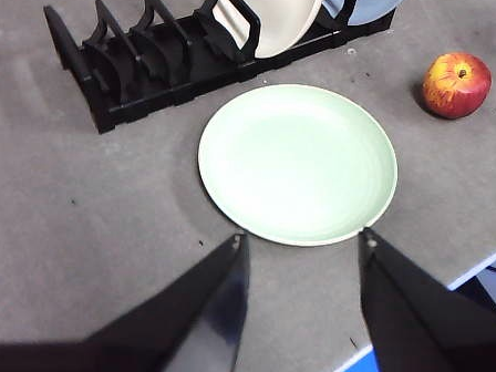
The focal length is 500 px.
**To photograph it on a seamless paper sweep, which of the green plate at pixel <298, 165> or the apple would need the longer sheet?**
the green plate

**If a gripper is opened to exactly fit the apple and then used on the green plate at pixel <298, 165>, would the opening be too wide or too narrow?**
too narrow

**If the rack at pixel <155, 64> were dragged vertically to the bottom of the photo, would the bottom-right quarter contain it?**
no

